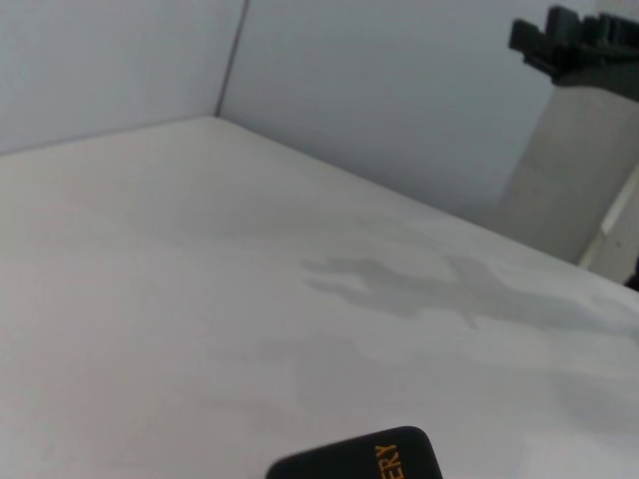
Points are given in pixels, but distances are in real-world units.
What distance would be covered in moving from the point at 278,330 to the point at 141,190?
205 mm

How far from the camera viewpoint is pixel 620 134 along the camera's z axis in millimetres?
1356

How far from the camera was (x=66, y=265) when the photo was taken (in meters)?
0.377

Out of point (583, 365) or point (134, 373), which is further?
point (583, 365)

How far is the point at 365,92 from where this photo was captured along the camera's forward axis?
763mm

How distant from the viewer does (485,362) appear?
0.438 m

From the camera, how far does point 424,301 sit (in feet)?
1.638

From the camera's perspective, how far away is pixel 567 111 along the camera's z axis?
1.334m

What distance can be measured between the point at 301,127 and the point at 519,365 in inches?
17.79

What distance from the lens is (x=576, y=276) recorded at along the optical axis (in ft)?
2.250

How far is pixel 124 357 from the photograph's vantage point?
1.045ft

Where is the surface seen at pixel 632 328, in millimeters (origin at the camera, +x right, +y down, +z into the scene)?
(310, 84, 596)

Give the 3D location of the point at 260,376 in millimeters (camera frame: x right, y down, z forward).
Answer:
(-29, 75, 340)

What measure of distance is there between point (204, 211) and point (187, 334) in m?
0.186

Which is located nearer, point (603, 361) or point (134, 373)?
point (134, 373)

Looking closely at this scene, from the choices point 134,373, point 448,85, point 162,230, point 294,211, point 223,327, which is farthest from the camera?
point 448,85

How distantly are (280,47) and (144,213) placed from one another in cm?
37.7
